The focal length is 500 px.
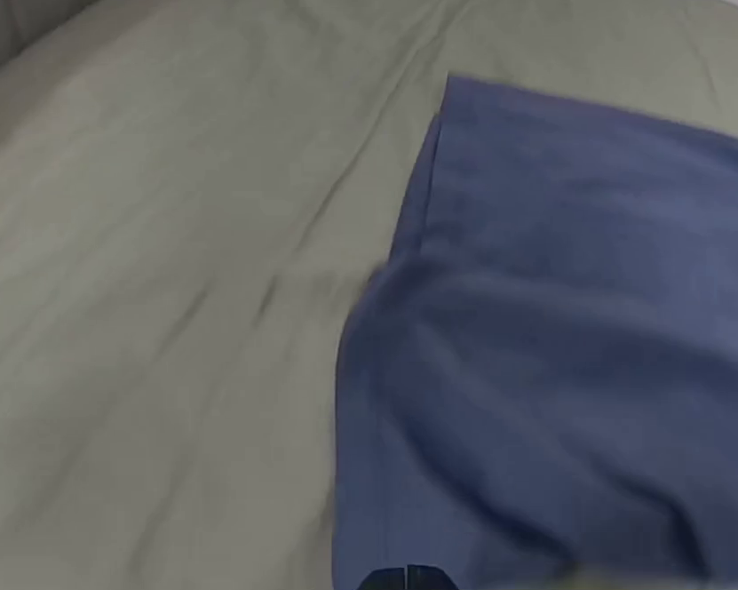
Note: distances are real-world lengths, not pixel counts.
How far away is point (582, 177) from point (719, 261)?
0.100m

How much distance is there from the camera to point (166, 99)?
381 millimetres

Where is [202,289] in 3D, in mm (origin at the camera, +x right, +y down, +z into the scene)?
(-81, -4, 241)

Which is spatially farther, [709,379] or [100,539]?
[709,379]

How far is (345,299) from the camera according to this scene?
23.3 cm

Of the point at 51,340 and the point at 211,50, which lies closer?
the point at 51,340

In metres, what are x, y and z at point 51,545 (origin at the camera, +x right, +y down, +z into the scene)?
(-0.128, 0.093, 0.158)

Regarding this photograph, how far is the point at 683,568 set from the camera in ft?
0.469

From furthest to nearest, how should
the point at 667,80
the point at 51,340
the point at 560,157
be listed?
the point at 667,80 → the point at 560,157 → the point at 51,340

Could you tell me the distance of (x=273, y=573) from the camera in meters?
0.153

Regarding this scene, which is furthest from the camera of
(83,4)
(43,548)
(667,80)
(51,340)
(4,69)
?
(83,4)

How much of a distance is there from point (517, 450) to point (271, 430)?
9.5cm

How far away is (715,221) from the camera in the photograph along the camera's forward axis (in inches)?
10.88

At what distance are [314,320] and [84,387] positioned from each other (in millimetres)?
111

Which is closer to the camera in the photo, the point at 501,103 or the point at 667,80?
the point at 501,103

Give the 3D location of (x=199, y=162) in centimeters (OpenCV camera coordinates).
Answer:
(-11.0, -8.8, 31.4)

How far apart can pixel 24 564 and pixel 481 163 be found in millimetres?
317

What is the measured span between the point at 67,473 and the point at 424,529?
0.147 m

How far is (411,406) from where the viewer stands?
0.193m

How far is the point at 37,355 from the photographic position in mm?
218

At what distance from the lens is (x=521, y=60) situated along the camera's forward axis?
41.2cm

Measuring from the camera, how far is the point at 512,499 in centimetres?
16.4

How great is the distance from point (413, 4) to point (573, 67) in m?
0.205
